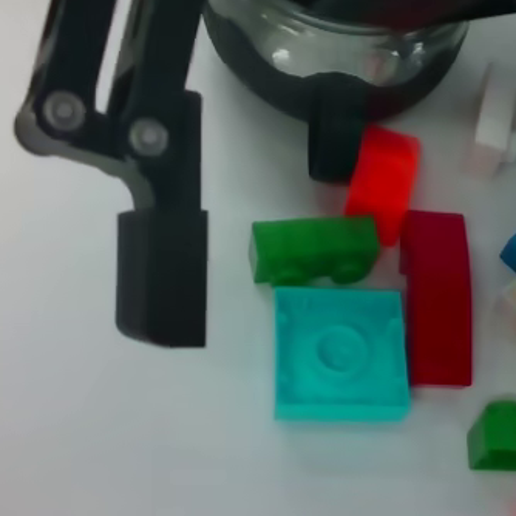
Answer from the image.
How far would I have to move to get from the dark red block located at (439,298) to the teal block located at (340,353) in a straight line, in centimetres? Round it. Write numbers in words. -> three centimetres
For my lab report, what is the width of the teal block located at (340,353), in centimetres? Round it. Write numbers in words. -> three centimetres
